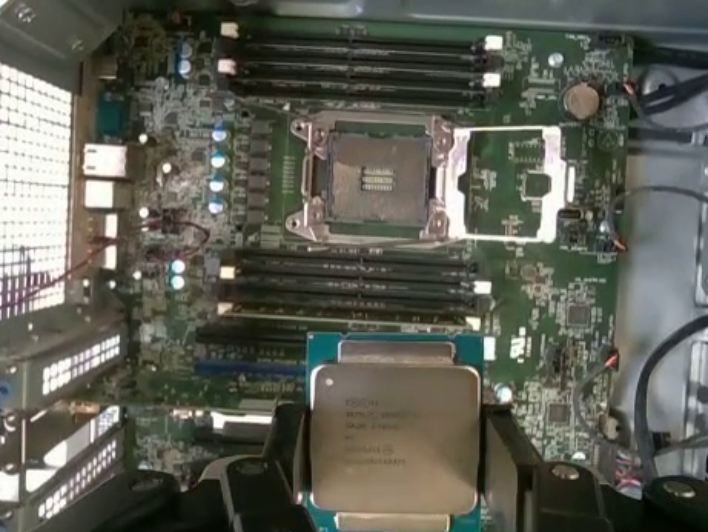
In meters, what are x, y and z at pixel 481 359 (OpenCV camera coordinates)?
(0.033, 0.024, 0.161)

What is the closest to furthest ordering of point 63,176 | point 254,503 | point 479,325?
point 254,503 → point 63,176 → point 479,325

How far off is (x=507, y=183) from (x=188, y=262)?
19.2 centimetres

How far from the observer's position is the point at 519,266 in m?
0.356

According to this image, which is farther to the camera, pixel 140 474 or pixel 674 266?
pixel 674 266

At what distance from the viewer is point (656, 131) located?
36.5 centimetres

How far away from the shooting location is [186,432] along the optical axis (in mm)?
365

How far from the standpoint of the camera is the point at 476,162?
0.351 meters

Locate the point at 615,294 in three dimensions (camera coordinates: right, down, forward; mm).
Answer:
(153, 17, 358)

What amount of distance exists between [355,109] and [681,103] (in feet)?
0.653

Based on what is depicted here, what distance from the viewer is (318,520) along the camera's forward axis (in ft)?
0.522

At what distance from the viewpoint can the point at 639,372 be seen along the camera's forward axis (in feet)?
1.230

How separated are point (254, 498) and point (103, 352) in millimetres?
255

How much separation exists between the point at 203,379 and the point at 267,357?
40mm

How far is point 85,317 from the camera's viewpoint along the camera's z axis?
326 millimetres

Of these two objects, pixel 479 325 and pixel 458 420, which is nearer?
pixel 458 420

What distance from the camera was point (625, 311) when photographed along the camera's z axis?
0.373 metres

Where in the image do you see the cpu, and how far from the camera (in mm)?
(393, 437), 156 mm
